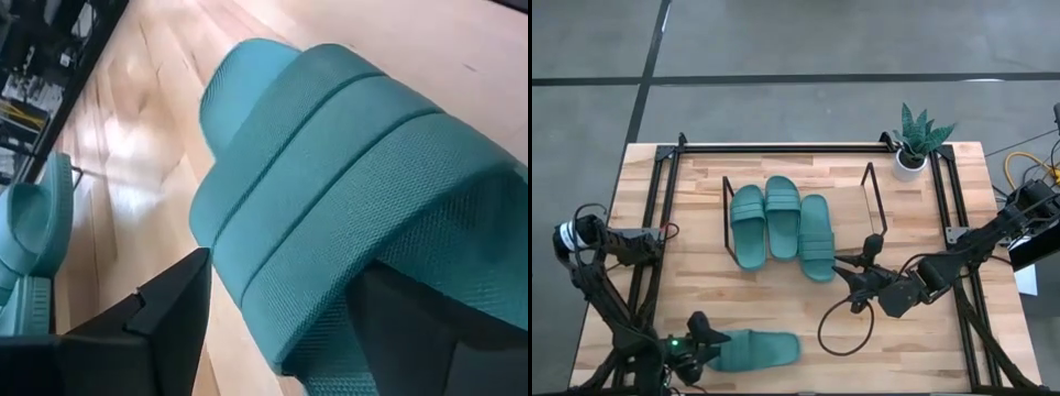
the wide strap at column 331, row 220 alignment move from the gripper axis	right by 16 millimetres, up by 14 millimetres
